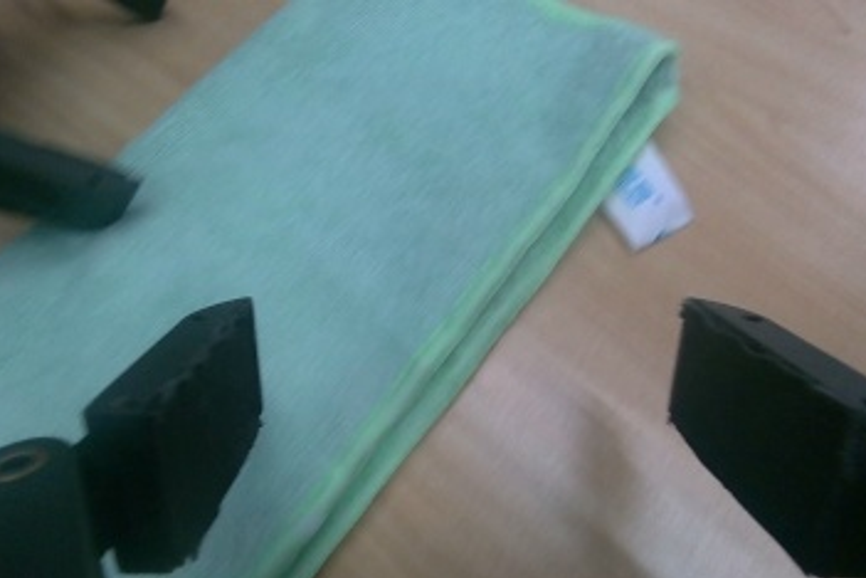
The label located at [647, 196] has a width of 2 cm.
The actual distance between the green cloth located at [341, 211] and the label located at [647, 196] is close to 9 cm.
